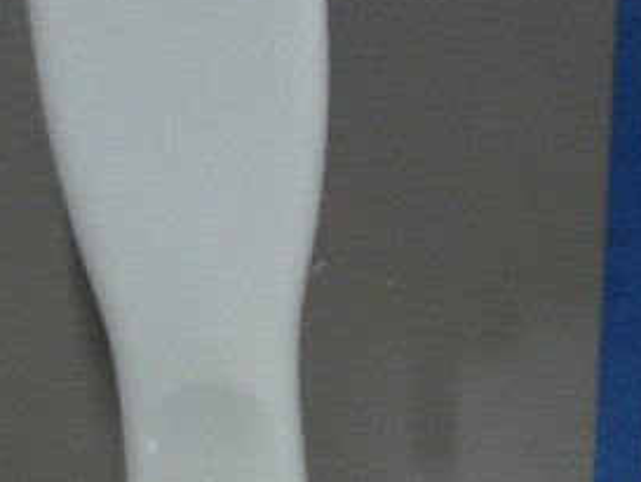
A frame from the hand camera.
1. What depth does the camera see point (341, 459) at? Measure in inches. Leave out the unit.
8.0
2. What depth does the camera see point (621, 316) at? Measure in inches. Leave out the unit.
8.1
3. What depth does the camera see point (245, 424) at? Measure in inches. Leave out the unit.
5.5
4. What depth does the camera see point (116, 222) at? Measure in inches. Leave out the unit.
5.4
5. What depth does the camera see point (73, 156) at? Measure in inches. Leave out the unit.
5.3
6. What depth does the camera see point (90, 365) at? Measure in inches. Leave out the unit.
7.7
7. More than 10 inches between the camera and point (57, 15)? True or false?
false
